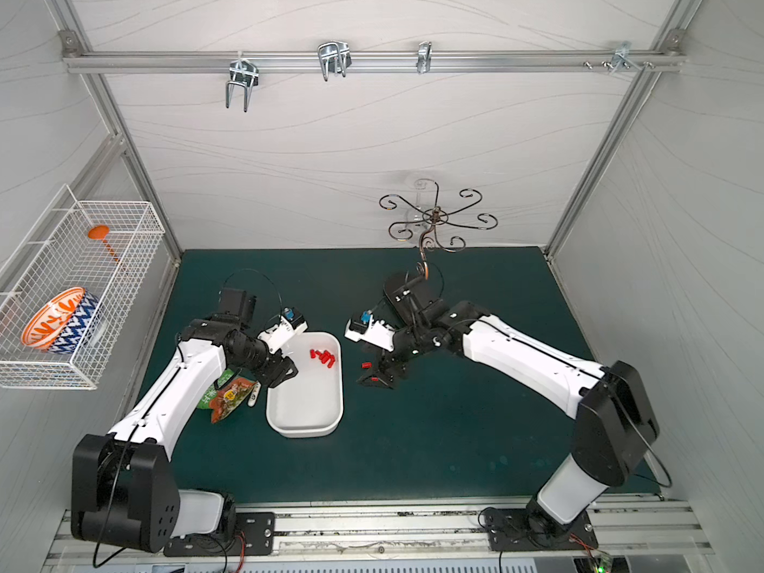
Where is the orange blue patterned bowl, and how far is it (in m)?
(59, 328), 0.582 m
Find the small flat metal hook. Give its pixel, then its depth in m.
(424, 60), 0.795 m
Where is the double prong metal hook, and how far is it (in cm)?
(244, 72), 79.8 cm
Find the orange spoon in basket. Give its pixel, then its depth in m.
(100, 231), 0.809 m
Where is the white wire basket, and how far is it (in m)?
(52, 314), 0.662 m
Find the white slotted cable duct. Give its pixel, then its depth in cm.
(516, 572), 71.8 cm
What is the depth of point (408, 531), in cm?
76.4
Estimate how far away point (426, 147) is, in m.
0.993
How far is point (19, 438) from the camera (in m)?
0.666
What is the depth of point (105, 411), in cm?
90.9
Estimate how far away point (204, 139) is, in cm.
97.2
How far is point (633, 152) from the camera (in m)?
0.936
